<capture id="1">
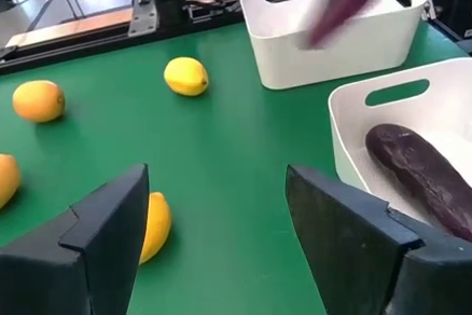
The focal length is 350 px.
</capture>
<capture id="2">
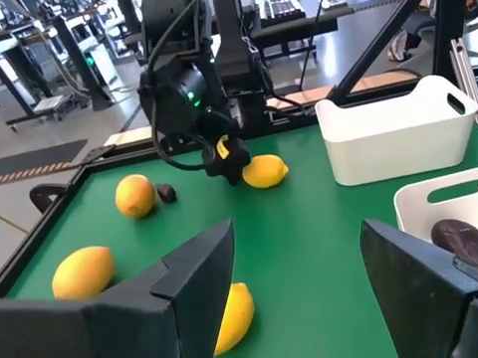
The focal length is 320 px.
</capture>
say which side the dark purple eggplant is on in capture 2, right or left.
right
